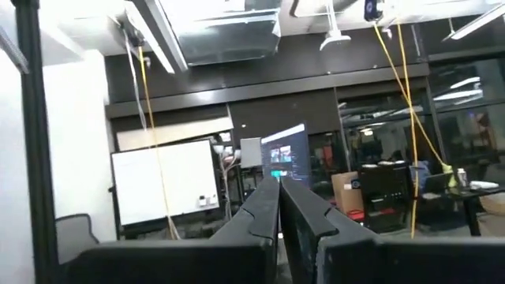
(1) With the camera at the origin and axes x right, y down, z forward, what are the coordinates of the monitor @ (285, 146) in inches?
Solution: 5.3, 0.8, 48.9
